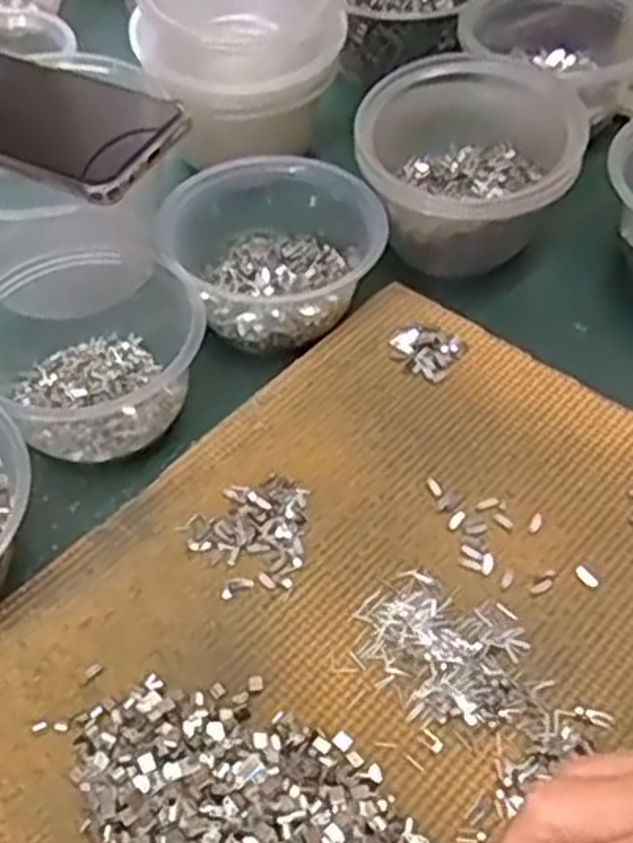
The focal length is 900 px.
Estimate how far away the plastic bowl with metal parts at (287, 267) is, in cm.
48.5
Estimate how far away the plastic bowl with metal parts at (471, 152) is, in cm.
49.6
